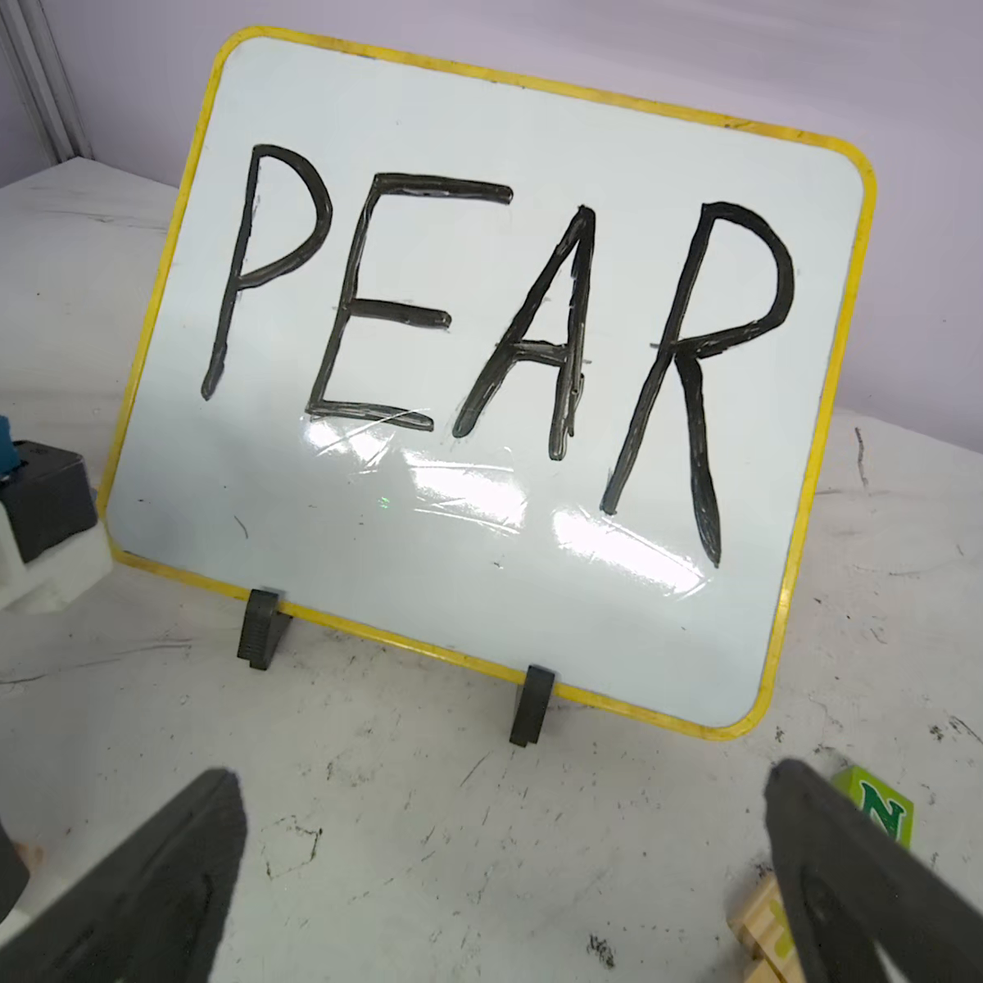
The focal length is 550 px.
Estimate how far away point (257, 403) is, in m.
0.29
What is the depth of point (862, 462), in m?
0.45
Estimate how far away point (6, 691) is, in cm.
25.9
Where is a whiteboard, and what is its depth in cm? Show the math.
Position in the image: (378, 479)
Edges: (152, 303), (822, 449)
Size in pixels = √((822 - 152)² + (449 - 303)²) = 686 px
Real size ≈ 35.0 cm
Distance from the camera = focal length × real size / size in pixels = 550 × 35.0 / 686 = 28.1 cm
